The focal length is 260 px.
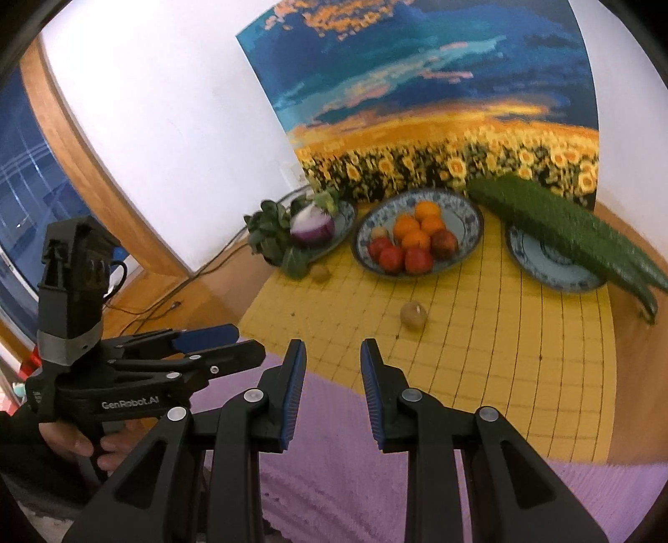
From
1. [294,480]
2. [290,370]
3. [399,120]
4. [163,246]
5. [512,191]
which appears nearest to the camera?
[290,370]

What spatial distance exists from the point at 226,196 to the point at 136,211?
0.749 ft

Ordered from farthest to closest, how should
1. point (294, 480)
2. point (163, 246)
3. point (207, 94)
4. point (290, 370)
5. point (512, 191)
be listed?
point (163, 246) → point (207, 94) → point (512, 191) → point (294, 480) → point (290, 370)

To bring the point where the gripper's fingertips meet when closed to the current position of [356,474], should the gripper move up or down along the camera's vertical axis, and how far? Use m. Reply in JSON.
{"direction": "down", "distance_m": 0.121}

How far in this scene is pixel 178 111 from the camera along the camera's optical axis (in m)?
0.356

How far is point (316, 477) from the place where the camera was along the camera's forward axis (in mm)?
172

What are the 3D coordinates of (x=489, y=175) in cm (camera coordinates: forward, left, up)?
(28.7, -21.5, 14.5)

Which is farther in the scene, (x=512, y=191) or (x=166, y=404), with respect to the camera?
(x=512, y=191)

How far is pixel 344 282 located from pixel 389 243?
0.255ft

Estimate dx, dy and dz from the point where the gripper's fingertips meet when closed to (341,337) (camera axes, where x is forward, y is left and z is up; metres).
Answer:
(0.145, -0.006, -0.026)

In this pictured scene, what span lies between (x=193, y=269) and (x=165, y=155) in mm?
299

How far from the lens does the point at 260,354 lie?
16.0cm

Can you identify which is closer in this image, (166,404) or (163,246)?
(166,404)

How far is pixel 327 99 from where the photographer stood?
0.321m

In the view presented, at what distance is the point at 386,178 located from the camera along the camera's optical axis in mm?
385

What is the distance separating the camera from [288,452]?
0.198m

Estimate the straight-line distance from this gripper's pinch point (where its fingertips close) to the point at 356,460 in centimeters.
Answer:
12.0

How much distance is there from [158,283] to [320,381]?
56.1 cm

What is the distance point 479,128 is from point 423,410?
0.334 meters

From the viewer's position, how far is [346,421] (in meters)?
0.201

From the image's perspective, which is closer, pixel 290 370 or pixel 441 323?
pixel 290 370

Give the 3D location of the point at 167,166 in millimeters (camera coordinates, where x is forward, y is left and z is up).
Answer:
(418, 352, 239)

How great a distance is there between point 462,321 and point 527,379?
0.088 meters

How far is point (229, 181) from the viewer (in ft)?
1.602

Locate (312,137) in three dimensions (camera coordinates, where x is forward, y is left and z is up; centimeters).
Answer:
(39.0, 3.7, 24.2)

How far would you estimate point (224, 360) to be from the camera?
5.50 inches

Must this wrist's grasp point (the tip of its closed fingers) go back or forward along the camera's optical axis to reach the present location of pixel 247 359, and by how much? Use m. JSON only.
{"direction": "forward", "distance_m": 0.025}
